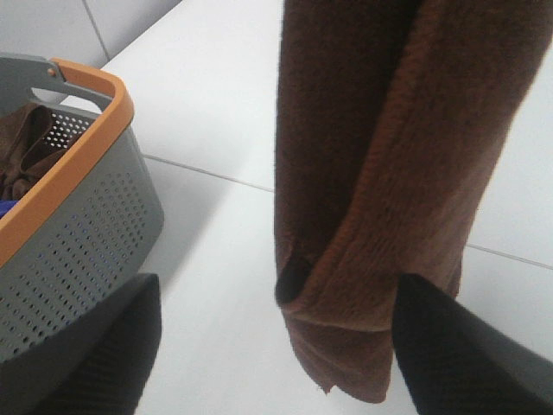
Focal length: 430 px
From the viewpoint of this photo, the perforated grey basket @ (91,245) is forty centimetres away.
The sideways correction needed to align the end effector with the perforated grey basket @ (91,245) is sixteen centimetres left.
